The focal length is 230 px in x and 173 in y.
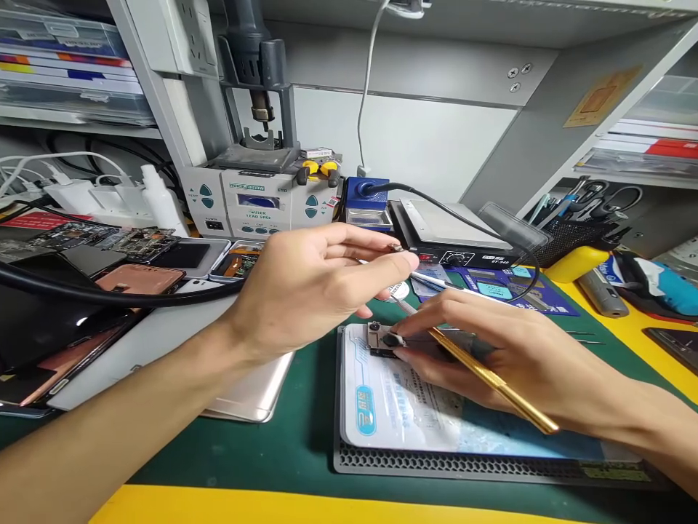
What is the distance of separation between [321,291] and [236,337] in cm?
5.0

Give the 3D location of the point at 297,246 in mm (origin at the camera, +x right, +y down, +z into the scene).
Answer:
(-28, -11, 122)

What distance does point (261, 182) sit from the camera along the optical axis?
0.862 ft

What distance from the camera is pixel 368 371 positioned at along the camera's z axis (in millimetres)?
176

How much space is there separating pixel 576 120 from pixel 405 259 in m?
0.39

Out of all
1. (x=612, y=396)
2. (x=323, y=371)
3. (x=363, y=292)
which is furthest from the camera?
(x=323, y=371)

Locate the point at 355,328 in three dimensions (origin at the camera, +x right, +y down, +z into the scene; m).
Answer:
(0.005, 0.078, 0.207)

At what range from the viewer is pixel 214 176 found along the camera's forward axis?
261 mm

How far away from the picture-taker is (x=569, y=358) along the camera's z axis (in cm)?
13.2

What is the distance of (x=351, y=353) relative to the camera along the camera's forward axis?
18.6 cm

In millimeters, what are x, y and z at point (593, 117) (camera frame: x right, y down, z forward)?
(285, -224, 303)

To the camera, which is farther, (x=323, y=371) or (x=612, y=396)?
(x=323, y=371)

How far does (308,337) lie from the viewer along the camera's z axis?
0.10 meters

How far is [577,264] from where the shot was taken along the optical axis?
1.187ft

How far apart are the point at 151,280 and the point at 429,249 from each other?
34.6cm

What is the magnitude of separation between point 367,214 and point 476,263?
19.3 centimetres

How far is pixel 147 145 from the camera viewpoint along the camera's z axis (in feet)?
1.16

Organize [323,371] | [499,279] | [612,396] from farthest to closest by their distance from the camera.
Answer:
1. [499,279]
2. [323,371]
3. [612,396]

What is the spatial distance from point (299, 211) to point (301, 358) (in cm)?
22.0

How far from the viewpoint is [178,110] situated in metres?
0.28

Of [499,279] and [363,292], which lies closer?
[363,292]

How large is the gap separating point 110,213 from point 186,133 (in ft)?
0.68
